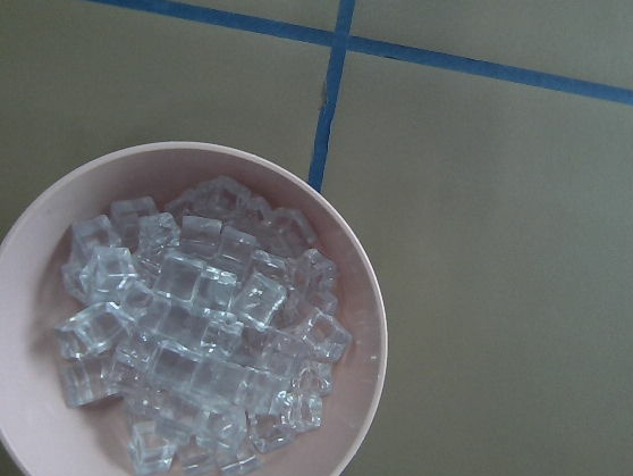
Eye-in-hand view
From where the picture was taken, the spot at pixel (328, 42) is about 35.5 cm away.
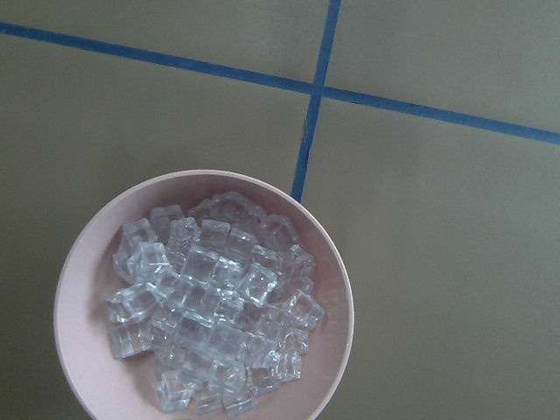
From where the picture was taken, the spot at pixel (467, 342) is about 37.3 cm away.
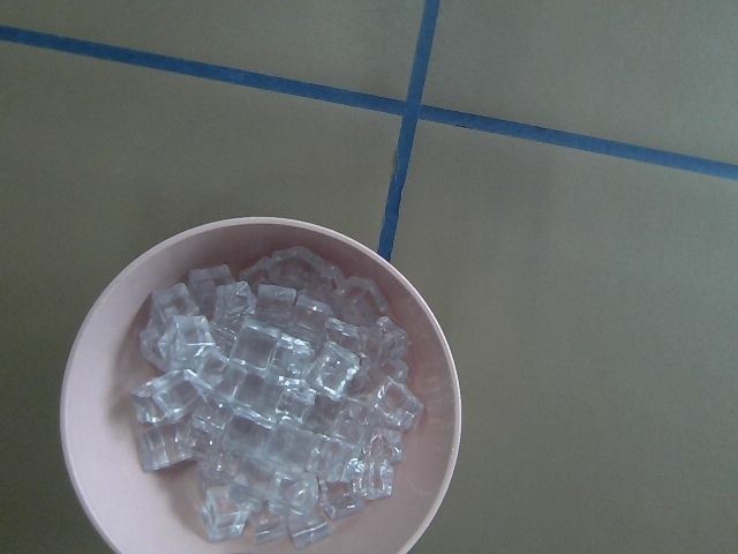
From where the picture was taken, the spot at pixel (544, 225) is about 36.8 cm away.
